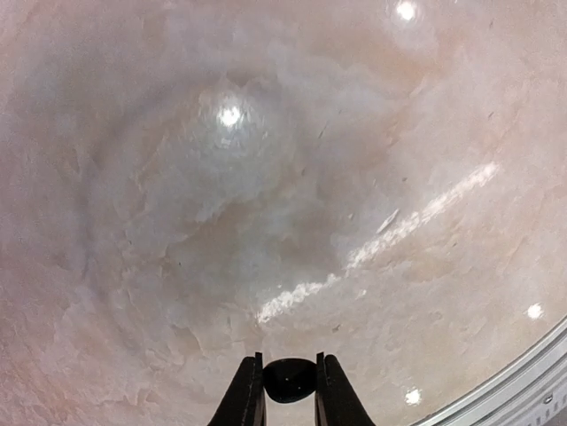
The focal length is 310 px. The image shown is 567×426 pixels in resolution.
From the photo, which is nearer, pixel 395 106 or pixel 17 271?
pixel 395 106

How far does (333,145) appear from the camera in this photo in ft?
0.441

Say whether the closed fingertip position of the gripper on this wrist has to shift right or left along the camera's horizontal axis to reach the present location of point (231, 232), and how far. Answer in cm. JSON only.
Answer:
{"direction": "left", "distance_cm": 2.6}

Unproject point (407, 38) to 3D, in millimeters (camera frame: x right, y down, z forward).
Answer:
(57, -82, 123)

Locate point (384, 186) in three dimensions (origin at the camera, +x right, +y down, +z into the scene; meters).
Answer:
(0.045, -0.012, 0.138)

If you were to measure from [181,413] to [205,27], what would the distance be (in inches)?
8.79

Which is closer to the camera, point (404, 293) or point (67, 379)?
point (404, 293)

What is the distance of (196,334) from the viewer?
15.5 cm

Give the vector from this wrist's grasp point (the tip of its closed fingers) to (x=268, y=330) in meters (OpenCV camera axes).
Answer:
(-0.009, 0.009, 0.059)

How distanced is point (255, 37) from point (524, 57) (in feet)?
0.475

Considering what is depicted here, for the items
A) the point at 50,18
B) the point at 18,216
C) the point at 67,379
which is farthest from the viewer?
the point at 67,379

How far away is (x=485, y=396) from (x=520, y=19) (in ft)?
0.805

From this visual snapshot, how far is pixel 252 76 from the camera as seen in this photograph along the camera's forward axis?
0.129 m

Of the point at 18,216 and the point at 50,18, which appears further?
the point at 18,216

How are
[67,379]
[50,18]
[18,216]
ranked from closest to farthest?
[50,18] < [18,216] < [67,379]

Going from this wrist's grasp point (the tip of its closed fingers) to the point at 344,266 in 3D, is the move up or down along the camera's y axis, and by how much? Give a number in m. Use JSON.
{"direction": "up", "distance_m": 0.026}

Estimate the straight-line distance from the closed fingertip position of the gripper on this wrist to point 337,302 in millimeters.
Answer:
61

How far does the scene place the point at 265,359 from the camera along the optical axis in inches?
6.21

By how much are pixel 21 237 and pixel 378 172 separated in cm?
21.0

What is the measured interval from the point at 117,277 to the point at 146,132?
0.255ft

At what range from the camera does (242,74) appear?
0.128 metres

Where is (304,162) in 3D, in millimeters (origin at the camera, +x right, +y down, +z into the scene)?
(9, -22, 136)

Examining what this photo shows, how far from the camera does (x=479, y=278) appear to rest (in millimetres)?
147

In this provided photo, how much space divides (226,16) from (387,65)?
0.077 m

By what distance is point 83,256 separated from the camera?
148 millimetres

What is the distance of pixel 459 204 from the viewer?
0.455 ft

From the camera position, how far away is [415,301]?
149 millimetres
